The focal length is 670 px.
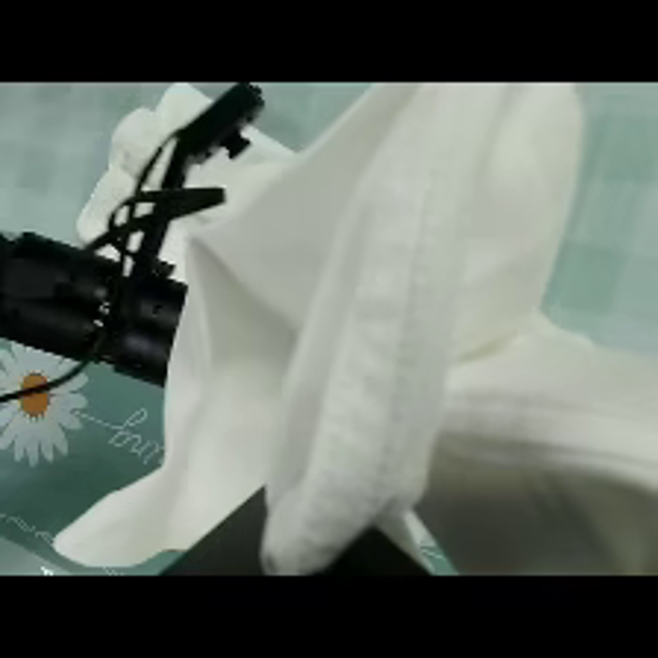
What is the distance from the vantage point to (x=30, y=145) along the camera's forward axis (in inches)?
24.89

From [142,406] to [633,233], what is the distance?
1.228ft

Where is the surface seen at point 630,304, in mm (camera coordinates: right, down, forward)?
(200, -36, 391)

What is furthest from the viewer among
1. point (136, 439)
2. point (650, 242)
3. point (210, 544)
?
point (136, 439)

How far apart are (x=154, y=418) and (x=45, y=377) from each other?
125mm

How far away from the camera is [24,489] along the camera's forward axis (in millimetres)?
606

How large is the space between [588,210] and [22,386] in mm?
484

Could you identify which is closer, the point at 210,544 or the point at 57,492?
the point at 210,544

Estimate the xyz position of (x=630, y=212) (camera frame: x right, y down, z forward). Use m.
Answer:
(0.200, -0.089, 0.393)

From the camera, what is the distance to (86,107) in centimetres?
60.4

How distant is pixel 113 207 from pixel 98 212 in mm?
16

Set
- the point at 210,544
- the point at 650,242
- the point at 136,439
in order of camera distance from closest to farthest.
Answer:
the point at 210,544
the point at 650,242
the point at 136,439

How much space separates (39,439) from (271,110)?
34.5cm

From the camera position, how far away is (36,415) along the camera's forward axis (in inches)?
23.79

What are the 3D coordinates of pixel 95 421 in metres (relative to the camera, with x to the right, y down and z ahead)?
(-0.162, 0.047, 0.574)

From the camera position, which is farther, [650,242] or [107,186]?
[107,186]

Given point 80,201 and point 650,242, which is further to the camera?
point 80,201

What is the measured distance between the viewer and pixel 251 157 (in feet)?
1.65

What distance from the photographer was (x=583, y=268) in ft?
1.32

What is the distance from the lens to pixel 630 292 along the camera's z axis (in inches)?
15.42

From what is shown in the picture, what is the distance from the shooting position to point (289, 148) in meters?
0.51

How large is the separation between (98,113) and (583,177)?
1.343ft

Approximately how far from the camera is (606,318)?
39.6cm
